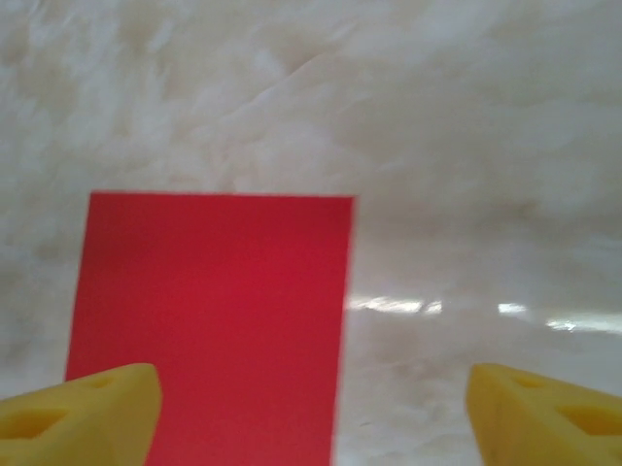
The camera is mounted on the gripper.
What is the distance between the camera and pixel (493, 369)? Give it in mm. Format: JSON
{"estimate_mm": 84}
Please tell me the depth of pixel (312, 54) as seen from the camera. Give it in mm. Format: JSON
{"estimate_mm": 212}
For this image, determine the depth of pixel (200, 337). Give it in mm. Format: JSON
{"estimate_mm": 218}
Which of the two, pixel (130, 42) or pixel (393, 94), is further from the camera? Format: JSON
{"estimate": "pixel (130, 42)"}
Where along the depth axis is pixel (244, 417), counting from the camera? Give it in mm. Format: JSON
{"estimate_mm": 204}
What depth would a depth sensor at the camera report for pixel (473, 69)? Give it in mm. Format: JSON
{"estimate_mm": 182}
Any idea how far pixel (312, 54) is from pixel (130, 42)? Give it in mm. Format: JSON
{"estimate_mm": 138}
